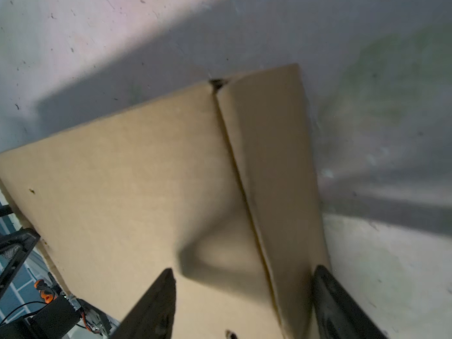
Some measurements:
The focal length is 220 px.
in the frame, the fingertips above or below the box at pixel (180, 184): Below.
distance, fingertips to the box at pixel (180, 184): 48 mm.
